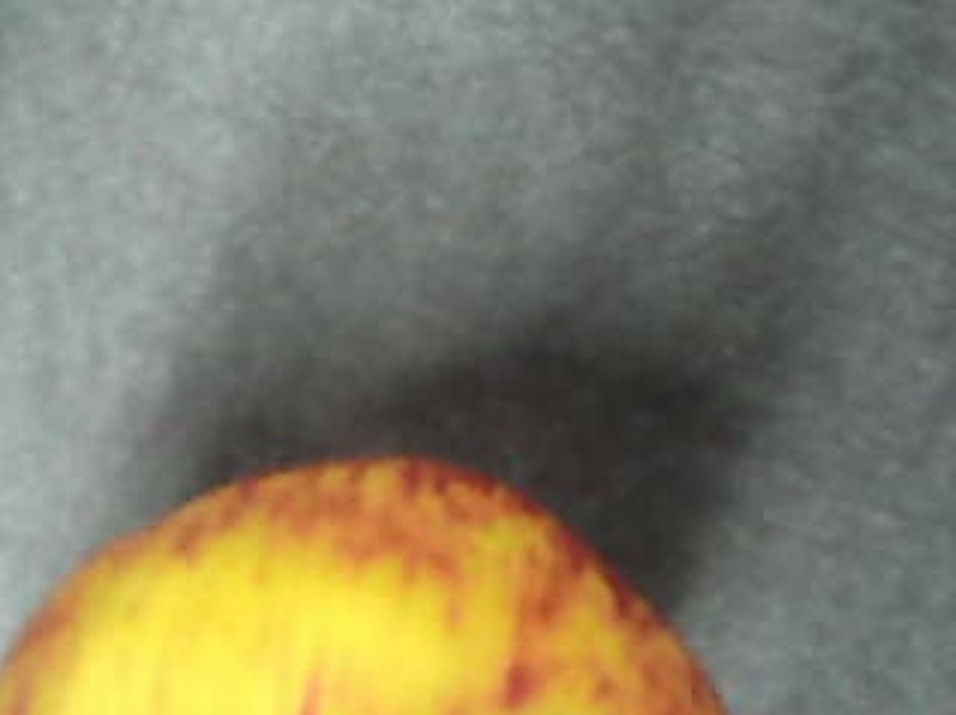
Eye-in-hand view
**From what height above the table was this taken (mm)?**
About 143mm.

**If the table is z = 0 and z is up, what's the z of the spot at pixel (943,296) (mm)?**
About 0mm.

